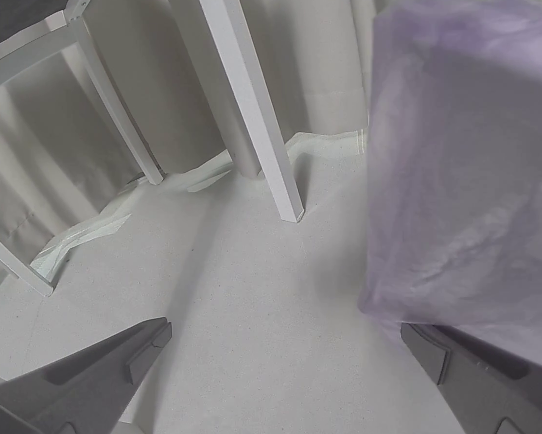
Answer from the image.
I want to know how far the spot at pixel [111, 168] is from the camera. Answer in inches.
About 19.6 in
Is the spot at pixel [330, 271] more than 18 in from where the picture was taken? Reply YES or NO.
NO
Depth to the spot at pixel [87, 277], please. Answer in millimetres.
About 395 mm
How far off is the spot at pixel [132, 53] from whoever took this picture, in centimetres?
About 34.1 cm
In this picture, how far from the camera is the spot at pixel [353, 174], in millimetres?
About 394 mm
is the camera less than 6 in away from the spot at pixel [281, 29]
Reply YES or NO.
NO
